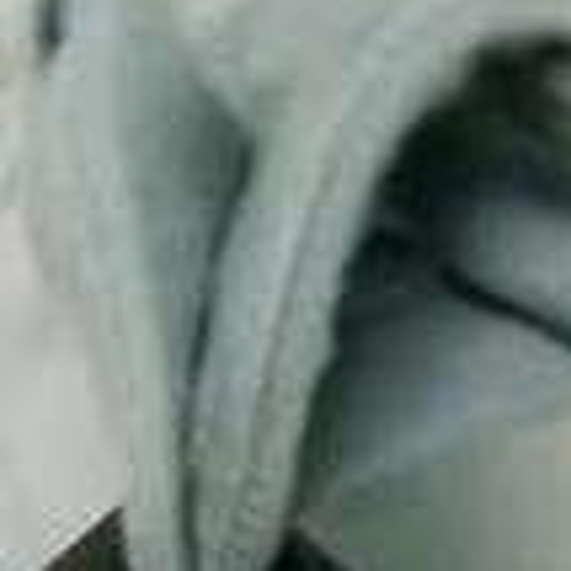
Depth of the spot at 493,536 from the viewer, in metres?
0.250 m

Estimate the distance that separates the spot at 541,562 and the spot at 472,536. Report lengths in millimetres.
15 mm

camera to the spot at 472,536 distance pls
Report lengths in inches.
9.9 in

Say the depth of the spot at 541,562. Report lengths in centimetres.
24.5 cm

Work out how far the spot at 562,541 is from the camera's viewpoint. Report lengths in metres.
0.241 m

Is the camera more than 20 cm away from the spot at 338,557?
Yep

